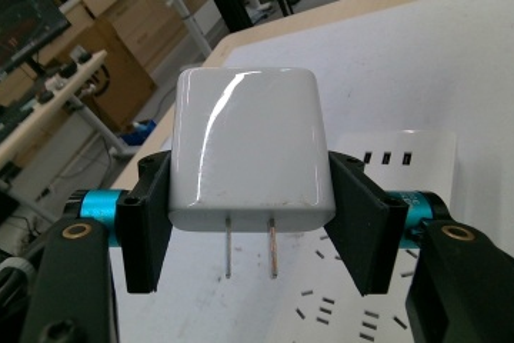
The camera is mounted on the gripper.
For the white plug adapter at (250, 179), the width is 4.6 cm.
